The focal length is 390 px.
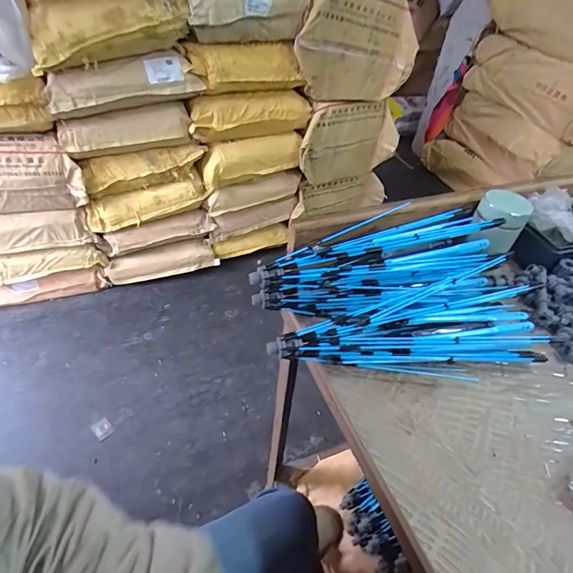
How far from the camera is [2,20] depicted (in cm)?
90.0

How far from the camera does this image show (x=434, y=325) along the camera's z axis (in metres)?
0.46

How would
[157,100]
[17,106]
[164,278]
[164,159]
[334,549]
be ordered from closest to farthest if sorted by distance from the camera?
[334,549] → [17,106] → [157,100] → [164,159] → [164,278]

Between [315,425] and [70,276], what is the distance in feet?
3.27

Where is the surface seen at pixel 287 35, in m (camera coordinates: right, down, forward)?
(0.004, -0.791, 1.215)

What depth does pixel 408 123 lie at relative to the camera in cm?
242.3

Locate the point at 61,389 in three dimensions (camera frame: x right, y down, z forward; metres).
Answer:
(-0.695, 0.317, 1.194)

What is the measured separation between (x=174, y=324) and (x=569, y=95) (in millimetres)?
1796

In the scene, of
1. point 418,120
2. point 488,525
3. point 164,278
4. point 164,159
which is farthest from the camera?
point 418,120

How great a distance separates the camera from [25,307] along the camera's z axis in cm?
136.0

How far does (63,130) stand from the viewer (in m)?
1.13

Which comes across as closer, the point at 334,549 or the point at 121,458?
the point at 334,549

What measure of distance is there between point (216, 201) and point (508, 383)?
117.5 centimetres

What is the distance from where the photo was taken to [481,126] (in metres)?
1.87

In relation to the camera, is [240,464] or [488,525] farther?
[240,464]

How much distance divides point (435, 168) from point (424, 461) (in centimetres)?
202.3

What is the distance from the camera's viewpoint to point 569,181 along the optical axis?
608 mm

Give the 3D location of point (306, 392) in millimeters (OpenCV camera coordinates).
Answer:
(67, 352, 1289)

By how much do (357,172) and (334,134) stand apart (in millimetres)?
234

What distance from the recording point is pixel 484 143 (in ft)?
6.08

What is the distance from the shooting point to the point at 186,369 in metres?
1.28

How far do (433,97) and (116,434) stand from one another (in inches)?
88.26

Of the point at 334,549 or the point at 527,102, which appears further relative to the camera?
the point at 527,102
